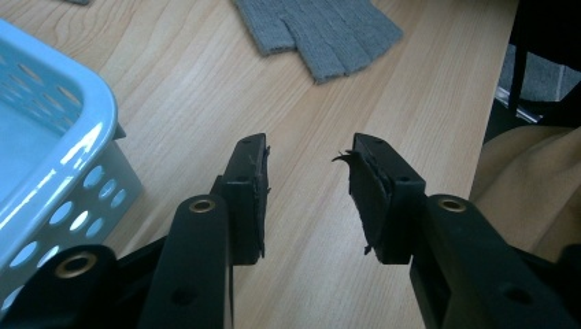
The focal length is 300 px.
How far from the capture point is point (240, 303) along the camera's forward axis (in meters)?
0.147

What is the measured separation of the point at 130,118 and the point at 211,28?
0.087m

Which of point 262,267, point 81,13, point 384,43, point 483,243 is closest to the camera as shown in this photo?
point 483,243

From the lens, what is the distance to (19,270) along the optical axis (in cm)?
9.4

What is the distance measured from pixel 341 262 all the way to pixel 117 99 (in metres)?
0.161

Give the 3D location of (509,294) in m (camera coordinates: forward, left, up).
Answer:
(0.052, -0.038, -0.023)

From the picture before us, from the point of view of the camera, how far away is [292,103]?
7.79 inches

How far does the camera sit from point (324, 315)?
0.502ft

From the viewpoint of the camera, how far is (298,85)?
0.204 m

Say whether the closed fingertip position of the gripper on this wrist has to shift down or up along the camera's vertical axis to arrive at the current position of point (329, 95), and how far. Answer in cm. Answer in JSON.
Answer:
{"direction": "up", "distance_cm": 4.4}

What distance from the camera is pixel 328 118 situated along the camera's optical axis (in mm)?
199

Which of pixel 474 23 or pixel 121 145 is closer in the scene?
pixel 121 145

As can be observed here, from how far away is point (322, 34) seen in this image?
21.8 centimetres

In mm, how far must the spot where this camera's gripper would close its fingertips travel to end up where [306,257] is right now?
78

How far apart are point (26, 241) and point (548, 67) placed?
1662 mm

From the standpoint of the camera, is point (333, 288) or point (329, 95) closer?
point (333, 288)

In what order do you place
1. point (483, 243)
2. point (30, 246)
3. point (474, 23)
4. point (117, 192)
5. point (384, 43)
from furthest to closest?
point (474, 23)
point (384, 43)
point (117, 192)
point (30, 246)
point (483, 243)

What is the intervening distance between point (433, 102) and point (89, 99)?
0.715ft

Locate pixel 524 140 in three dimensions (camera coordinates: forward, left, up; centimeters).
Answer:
(28.4, -22.5, 2.3)

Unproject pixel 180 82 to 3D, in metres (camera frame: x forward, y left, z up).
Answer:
(0.187, 0.070, 0.052)

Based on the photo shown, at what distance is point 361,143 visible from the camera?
0.333 feet

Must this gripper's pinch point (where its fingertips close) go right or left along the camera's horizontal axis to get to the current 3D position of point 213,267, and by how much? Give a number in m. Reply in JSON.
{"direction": "left", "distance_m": 0.020}

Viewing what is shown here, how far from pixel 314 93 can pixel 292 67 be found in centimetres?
2.5

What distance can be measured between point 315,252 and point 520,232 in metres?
0.153

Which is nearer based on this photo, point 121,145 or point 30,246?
point 30,246

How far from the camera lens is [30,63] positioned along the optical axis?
9.1 cm

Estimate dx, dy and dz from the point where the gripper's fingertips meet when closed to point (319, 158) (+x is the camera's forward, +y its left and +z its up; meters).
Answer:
(0.079, -0.014, -0.001)
